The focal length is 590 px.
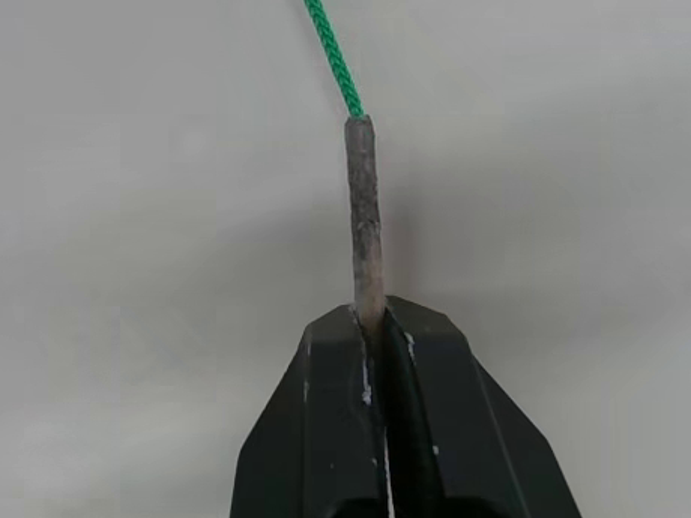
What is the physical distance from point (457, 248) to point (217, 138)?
0.154 ft

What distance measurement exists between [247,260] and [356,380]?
0.04 m

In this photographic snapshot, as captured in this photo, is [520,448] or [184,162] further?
[184,162]

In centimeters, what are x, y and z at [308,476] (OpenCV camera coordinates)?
(-0.4, 2.2, 6.0)

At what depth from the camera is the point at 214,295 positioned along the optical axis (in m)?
0.11

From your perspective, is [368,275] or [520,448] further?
[368,275]

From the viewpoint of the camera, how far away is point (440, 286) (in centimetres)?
10.4

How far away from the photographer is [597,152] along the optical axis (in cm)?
10.8

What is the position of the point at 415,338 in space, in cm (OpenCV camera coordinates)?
(0.9, 1.0, 7.6)

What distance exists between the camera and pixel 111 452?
107 millimetres

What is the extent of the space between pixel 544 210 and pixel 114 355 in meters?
0.08

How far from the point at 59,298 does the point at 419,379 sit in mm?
72

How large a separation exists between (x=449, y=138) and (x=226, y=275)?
4.7 centimetres

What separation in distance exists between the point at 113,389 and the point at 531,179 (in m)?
0.09

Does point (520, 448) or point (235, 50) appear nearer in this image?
point (520, 448)

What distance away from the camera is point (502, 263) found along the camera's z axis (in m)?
0.11

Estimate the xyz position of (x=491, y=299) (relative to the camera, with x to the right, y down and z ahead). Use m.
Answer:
(0.026, 0.007, 0.105)

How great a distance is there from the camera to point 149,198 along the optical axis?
105 millimetres

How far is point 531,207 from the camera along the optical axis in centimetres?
10.7

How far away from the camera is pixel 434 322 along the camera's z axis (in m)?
0.08

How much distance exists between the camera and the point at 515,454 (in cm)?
6.4
